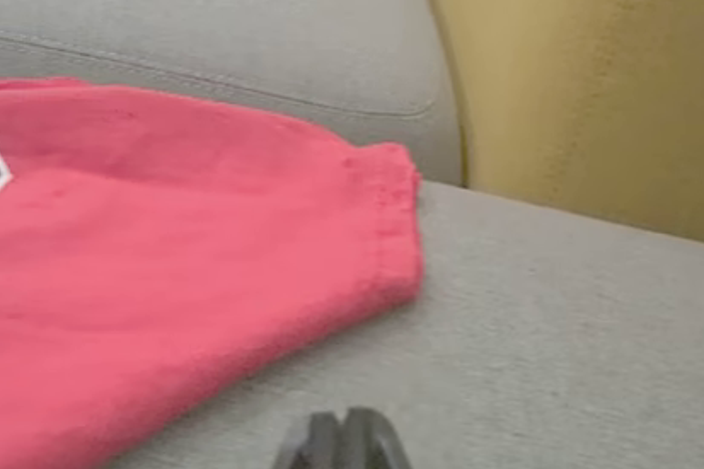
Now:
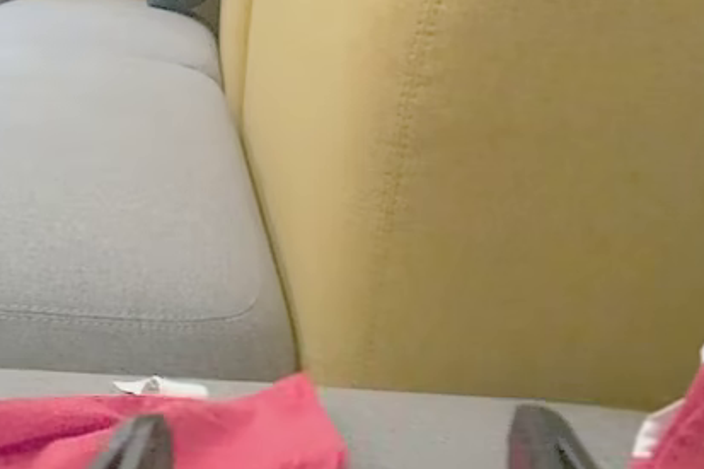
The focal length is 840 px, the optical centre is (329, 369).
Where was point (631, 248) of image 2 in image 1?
out of view
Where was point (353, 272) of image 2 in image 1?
[562, 77]
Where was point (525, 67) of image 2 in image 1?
out of view
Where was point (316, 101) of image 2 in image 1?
out of view
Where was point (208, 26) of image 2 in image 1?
out of view
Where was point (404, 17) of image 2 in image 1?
out of view
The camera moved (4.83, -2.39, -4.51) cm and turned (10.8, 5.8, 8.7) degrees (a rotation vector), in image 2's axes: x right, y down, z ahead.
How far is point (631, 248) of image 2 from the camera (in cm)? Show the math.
In image 1: out of view, so can't triangulate
Depth ≈ 54.3 cm
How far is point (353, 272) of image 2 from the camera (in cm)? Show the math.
In image 1: (562, 77)
Lens distortion: small
Without the rotation = (562, 77) rotated by (-10.8, -5.8, -8.7) degrees = (432, 226)
Disparity in x = 432 - 353 = 79 px
Pixels from centre = 432 - 329 = 103 px
Depth = (focal length · move right - pixels from centre · move ahead) / disparity = (840 · 4.83 - 103 · (-4.51)) / 79 = (4057.2 - (-464.53)) / 79 = 4521.73 / 79 = 57.2 cm
